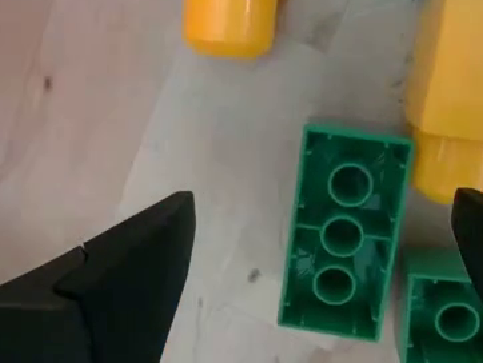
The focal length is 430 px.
- What left-right and up-down translation of the end effector aligns it with the small green brick seen at (444, 336), leaving depth alone?
- Right: 3.7cm / down: 4.4cm
- Give the depth of the small green brick seen at (444, 336) relative to the camera.
- Approximately 12.4cm
